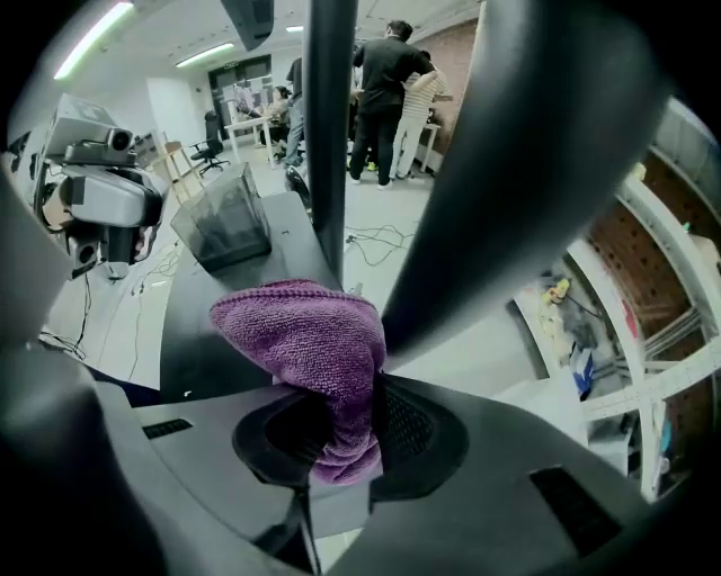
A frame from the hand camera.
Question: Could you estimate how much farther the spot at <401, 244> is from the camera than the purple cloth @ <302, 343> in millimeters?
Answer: 1124 millimeters

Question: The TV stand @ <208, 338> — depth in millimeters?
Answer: 143 millimeters

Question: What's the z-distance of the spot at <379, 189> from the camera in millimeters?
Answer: 1746 millimeters

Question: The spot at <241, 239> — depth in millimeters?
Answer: 182 millimeters

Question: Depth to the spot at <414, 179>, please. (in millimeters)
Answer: 2082 millimeters

